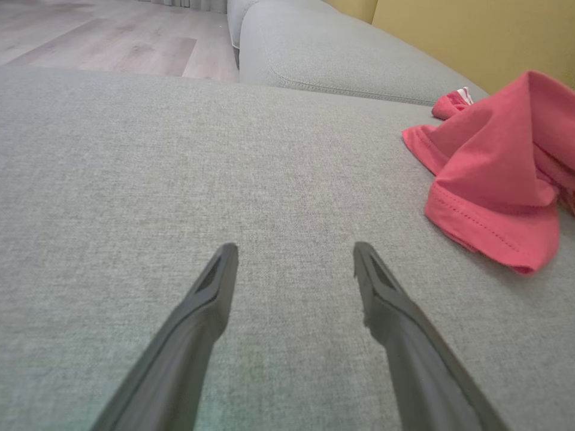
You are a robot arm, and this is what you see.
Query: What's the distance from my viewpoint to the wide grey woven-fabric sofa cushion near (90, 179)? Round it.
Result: 16cm
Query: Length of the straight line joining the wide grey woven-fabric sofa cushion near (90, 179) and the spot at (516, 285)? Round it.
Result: 23cm
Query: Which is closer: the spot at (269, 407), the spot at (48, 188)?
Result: the spot at (269, 407)
